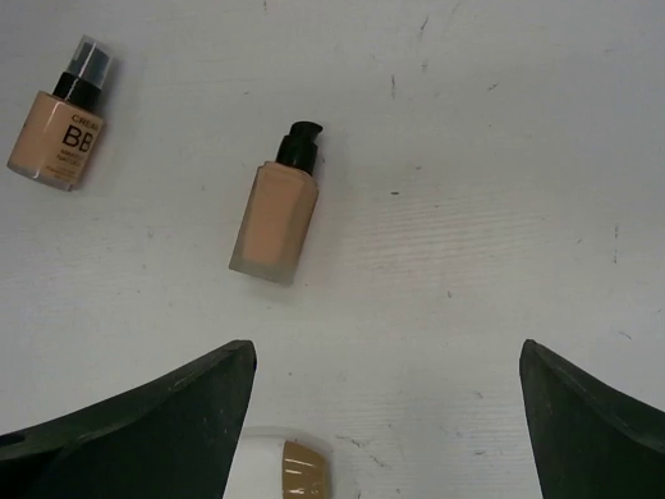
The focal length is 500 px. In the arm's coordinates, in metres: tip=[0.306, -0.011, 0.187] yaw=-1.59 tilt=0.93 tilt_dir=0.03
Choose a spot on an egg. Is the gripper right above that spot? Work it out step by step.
Egg: at (275, 484)
Going straight down, the gripper lands at: (417, 334)
Error right in the image ~ -0.084 m
Error up in the image ~ -0.092 m
Image right, in the arm's axes = (cos(yaw), sin(yaw)) = (cos(-1.59), sin(-1.59)) = (-0.019, -1.000)
Image up, in the arm's axes = (-sin(yaw), cos(yaw)) = (1.000, -0.019)
Move = error right * image right + error up * image up = -0.084 * (-0.019, -1.000) + (-0.092) * (1.000, -0.019) = (-0.090, 0.086) m
New position = tip + move = (0.306, -0.011) + (-0.090, 0.086) = (0.216, 0.075) m
Distance to move = sqrt((-0.090)**2 + 0.086**2) = 0.124 m
Lined up (within 0.02 m)? 0.124 >= 0.02, so no
